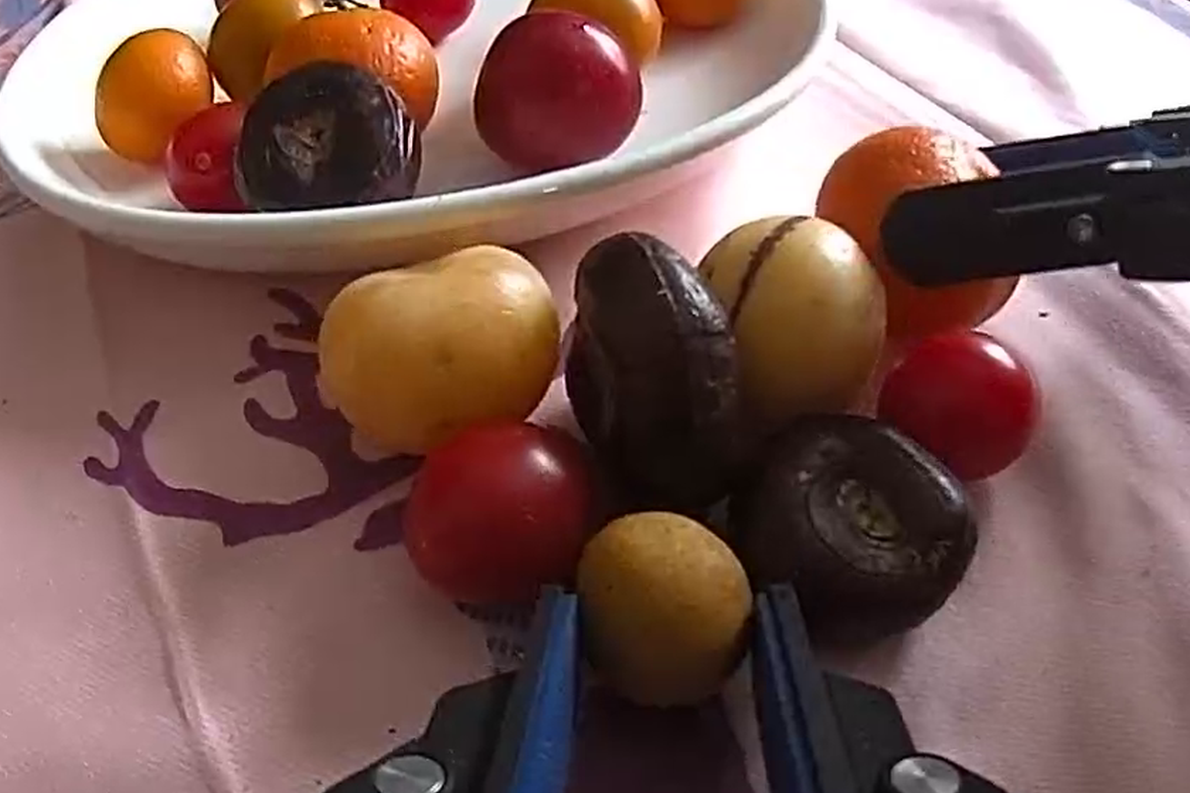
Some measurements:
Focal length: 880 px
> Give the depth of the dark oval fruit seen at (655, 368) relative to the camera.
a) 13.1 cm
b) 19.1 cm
a
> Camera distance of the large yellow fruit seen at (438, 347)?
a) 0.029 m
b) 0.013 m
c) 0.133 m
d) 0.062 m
c
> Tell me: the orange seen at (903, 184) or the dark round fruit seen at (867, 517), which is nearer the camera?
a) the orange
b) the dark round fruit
b
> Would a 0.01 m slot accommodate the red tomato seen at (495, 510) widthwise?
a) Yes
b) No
b
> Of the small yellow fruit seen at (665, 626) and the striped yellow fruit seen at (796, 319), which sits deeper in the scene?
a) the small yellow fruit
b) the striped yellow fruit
b
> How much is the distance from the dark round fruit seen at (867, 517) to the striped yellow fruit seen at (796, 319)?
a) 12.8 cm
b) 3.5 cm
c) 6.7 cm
b
